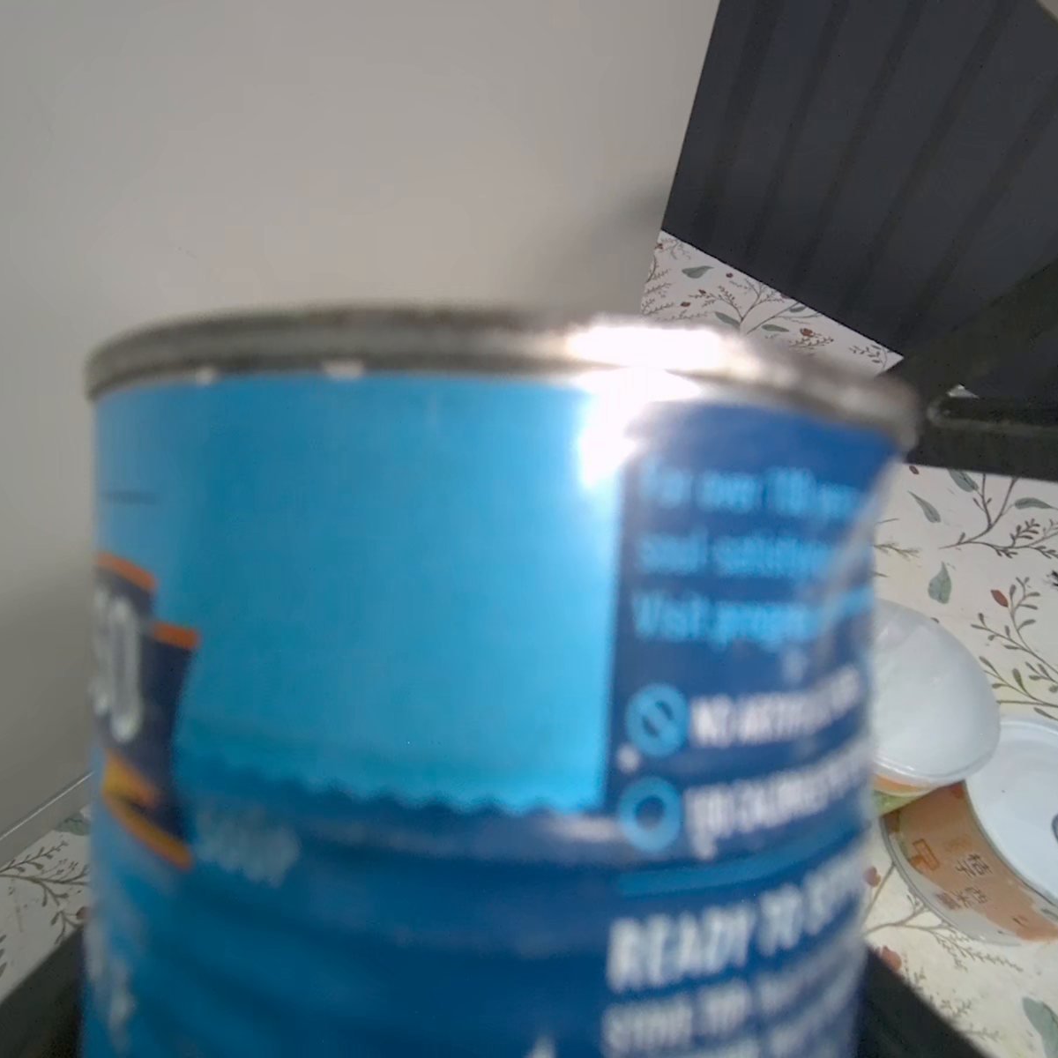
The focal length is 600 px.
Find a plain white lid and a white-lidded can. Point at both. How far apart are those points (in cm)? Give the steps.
Plain white lid: at (935, 703), depth ≈ 23.8 cm
White-lidded can: at (1041, 850), depth ≈ 23.0 cm
Offset in the image plane ≈ 6.2 cm
Depth offset = 23.8 − 23.0 = 0.8 cm
Total distance = √(offset in the image plane² + depth offset²) = √(6.2² + 0.8²) = 6.3 cm
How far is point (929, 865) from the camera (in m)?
0.263
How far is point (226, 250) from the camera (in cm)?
18.7
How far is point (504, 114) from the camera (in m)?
0.228
